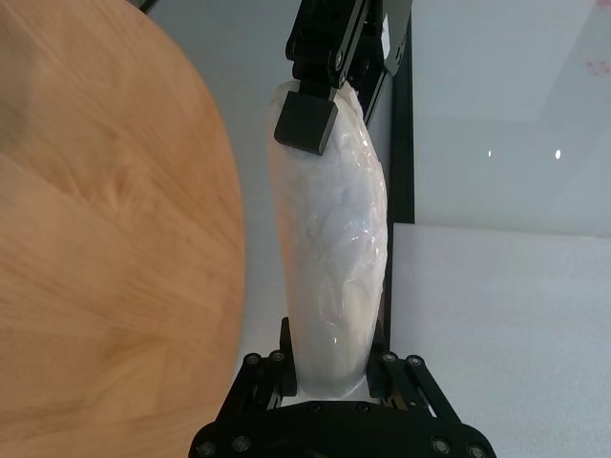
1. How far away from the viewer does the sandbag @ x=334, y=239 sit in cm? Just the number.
14
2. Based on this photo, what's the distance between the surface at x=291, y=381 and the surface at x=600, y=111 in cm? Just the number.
112
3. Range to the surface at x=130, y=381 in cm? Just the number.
34
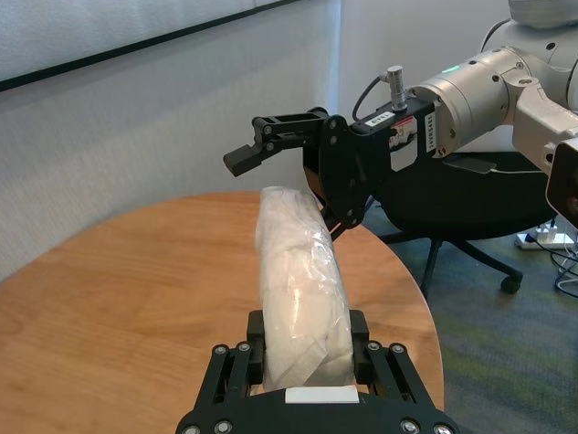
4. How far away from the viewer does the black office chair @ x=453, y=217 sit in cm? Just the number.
97
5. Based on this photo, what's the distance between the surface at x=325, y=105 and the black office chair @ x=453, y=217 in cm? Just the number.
57
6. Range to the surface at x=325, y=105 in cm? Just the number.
124
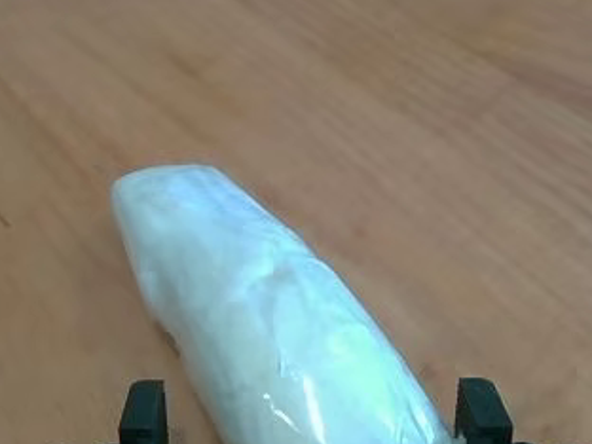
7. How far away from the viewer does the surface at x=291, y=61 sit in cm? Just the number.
30
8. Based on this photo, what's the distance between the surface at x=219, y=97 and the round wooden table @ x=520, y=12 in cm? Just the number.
14
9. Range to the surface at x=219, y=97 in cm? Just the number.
29
